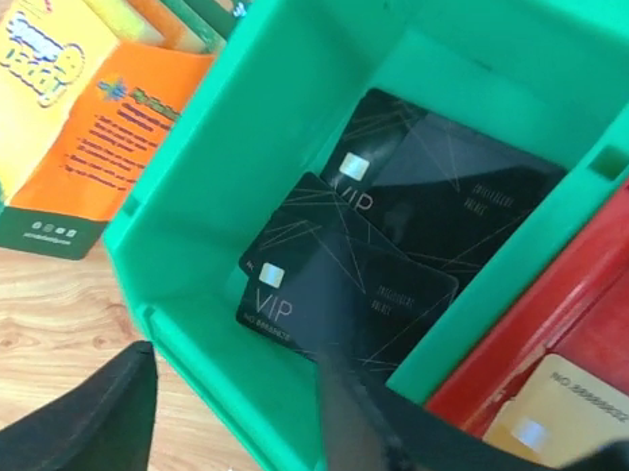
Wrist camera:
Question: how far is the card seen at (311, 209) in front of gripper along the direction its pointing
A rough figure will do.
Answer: 10 centimetres

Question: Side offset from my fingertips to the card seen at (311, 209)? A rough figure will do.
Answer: 4 centimetres right

